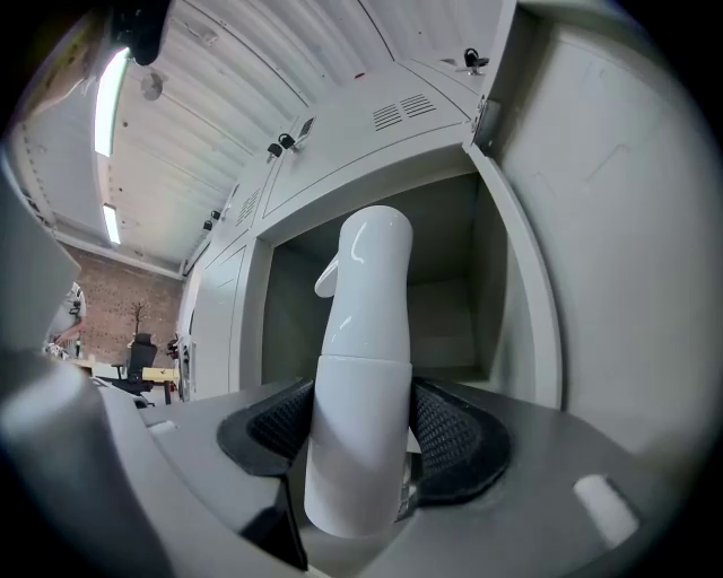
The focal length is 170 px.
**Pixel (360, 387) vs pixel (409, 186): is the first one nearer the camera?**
Yes

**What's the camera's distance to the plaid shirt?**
This photo doesn't show any plaid shirt.

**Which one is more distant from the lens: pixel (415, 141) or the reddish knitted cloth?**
I don't see any reddish knitted cloth in this image.

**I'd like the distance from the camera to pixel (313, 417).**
Roughly 79 mm

